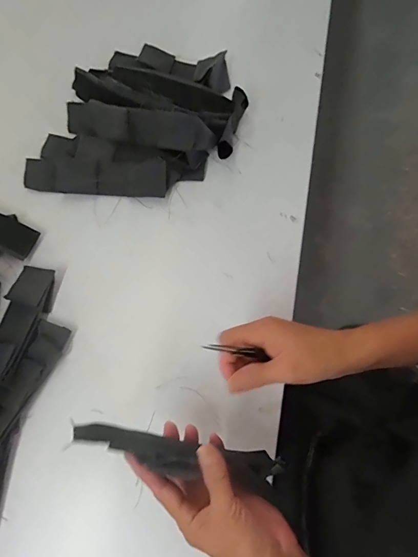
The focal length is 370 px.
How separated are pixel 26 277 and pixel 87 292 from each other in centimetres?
7.5

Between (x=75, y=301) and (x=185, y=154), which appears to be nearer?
(x=75, y=301)

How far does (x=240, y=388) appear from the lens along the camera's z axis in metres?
0.31

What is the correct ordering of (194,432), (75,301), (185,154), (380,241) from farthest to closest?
(380,241)
(185,154)
(75,301)
(194,432)

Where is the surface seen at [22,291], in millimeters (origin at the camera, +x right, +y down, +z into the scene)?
(-227, 15, 449)

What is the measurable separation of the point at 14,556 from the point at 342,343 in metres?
0.39

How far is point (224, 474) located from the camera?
0.30 meters

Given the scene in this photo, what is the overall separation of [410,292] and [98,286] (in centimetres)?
114.6

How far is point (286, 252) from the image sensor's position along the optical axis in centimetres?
48.4

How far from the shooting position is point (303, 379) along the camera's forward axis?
0.997 feet

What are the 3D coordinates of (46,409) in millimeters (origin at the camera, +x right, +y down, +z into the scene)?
(-187, 150, 424)

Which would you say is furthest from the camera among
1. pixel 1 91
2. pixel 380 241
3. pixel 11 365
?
pixel 380 241

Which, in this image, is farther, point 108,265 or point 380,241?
point 380,241

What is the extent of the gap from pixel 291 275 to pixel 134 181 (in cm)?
25.0

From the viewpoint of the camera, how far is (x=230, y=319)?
17.58 inches

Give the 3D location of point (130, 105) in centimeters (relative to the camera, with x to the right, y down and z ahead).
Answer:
(-11.0, -24.2, 51.6)

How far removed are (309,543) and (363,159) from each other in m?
1.32

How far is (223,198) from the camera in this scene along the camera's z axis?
0.52 metres

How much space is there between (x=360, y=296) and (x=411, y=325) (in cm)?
95.7

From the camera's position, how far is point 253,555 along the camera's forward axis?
271 millimetres

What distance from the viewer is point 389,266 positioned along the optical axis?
1.29 metres

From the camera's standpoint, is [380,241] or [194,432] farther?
[380,241]

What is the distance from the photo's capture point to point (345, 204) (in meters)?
1.39
